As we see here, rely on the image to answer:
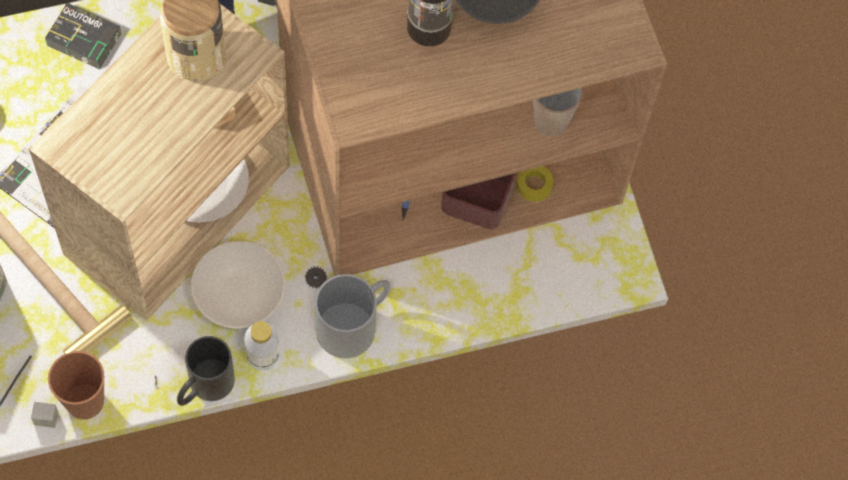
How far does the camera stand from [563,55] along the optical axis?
8.846ft

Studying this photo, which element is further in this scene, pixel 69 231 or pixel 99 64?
pixel 99 64

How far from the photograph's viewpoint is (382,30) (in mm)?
2700

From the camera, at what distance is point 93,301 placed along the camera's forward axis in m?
3.02

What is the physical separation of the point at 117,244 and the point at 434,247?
20.75 inches

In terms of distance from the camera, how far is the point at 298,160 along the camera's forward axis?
10.264ft

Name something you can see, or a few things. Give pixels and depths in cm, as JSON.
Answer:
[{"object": "mug", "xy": [347, 314], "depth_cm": 302.9}, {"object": "cup", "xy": [78, 383], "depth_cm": 296.3}]

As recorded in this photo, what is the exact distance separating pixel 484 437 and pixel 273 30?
1027mm

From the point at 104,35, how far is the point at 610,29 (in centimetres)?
87.8

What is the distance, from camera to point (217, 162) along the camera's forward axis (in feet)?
9.56

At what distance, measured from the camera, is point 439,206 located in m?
3.10

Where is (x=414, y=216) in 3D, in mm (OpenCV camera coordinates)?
(-15, -36, 3093)

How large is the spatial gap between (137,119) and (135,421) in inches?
19.06

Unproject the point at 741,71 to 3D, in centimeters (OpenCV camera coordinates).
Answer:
(65.9, -35.0, 419.7)

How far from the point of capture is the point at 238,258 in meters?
3.04

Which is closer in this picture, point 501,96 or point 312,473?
point 501,96

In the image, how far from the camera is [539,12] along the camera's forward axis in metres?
2.72

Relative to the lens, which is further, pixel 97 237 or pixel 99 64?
pixel 99 64
